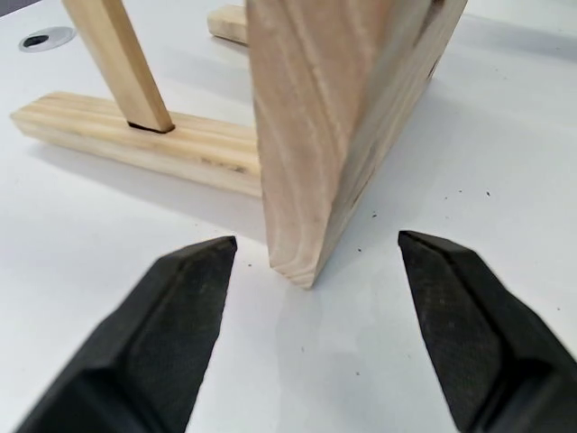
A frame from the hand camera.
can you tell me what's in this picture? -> two dark gripper fingers are on either side of the end of a thick pale wooden piece, with more wooden bars behind it on a white surface.
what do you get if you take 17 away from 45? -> 28
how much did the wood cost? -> there's no way to tell the price from the photo.
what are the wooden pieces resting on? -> they're resting on a white surface that looks like a tabletop.
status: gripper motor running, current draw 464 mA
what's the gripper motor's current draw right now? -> it's drawing 464 mA.
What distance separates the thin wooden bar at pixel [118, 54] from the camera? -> 13.5 cm
